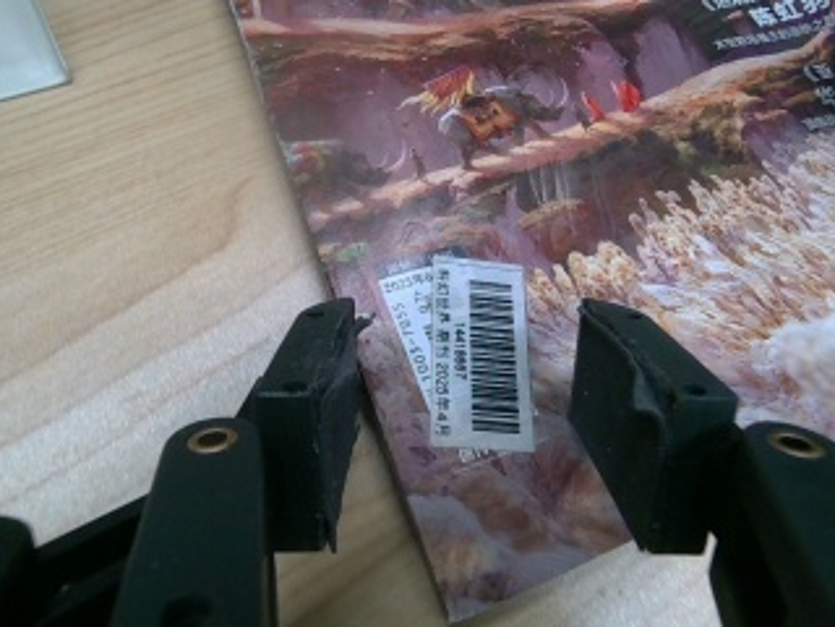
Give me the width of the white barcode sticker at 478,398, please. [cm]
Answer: 1.6 cm
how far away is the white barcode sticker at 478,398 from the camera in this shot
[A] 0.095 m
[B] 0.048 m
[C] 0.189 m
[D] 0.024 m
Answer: A
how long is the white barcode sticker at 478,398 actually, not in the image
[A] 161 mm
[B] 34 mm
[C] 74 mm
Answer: B
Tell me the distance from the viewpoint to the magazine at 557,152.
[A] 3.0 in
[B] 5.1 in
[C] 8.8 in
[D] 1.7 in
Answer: B
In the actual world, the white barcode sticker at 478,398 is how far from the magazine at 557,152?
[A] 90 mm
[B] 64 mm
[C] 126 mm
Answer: B
